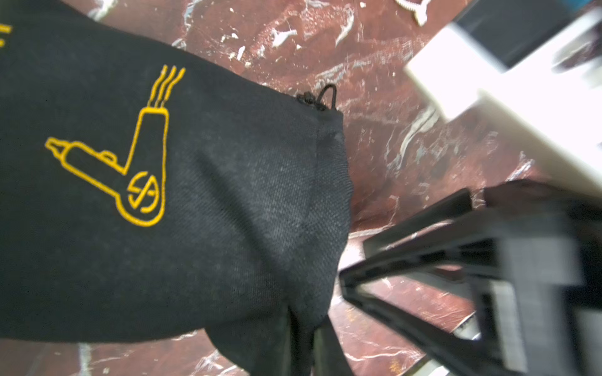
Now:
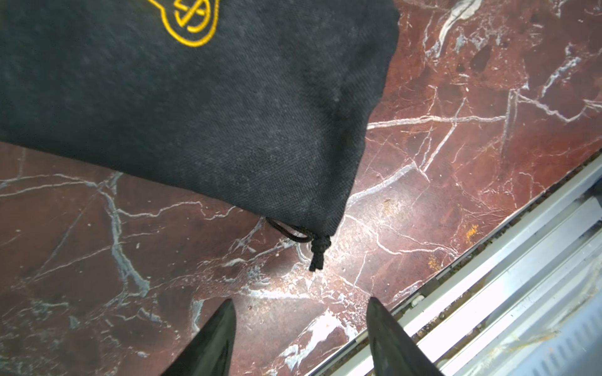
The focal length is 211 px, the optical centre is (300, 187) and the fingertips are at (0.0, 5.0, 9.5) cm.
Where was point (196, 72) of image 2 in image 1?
[152, 252]
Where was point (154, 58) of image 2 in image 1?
[107, 246]
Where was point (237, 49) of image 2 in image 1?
[190, 224]
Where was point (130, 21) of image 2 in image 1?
[87, 215]
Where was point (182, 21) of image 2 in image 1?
[135, 203]
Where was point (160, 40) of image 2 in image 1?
[116, 226]
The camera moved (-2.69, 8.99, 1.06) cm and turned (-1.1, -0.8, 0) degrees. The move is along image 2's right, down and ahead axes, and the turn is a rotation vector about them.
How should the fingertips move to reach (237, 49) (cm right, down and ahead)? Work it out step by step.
Match in image 1: (190, 224)
Lens distortion: small
Corrected for the turn = (190, 224) rotated by (1.1, 0.8, 0) degrees = (194, 220)
Parallax in y = 220 - 49 = 171 px
Pixels from centre = 220 - 187 = 33 px
Depth = (focal length · move down - pixels from centre · move ahead) / parallax = (211 · 8.99 - 33 · 1.06) / 171 = (1896.89 - 34.98) / 171 = 1861.91 / 171 = 10.9 cm
Right of the camera ≈ -3.3 cm
Down from the camera ≈ -6.7 cm
From the fingertips = (right, down, depth) - fingertips = (-3.3, -6.7, 10.9) - (0.0, 5.0, 9.5) = (-3.3, -11.7, 1.4) cm
Between the fingers? no
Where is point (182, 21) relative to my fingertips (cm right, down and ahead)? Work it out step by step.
Match in image 1: (135, 203)
Lens distortion: small
Corrected for the turn = (135, 203) rotated by (1.1, 0.8, 0) degrees = (140, 199)
Parallax in y = 199 - 21 = 178 px
Pixels from centre = 199 - 187 = 12 px
Depth = (focal length · move down - pixels from centre · move ahead) / parallax = (211 · 8.99 - 12 · 1.06) / 178 = (1896.89 - 12.72) / 178 = 1884.17 / 178 = 10.6 cm
Right of the camera ≈ -5.9 cm
Down from the camera ≈ -7.8 cm
From the fingertips = (right, down, depth) - fingertips = (-5.9, -7.8, 10.6) - (0.0, 5.0, 9.5) = (-5.9, -12.8, 1.1) cm
Between the fingers? no
